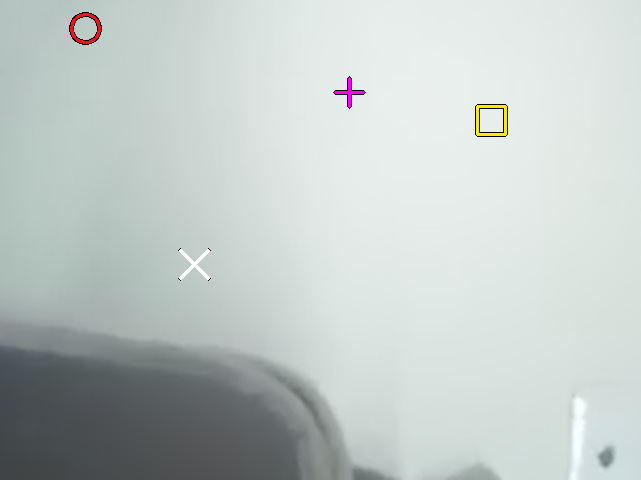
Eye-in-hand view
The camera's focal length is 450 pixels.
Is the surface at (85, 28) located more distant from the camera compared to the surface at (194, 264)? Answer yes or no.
Yes
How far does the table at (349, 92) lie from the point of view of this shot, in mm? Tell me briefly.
About 194 millimetres.
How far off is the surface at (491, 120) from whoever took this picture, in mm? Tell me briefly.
The surface at (491, 120) sits about 200 millimetres away.
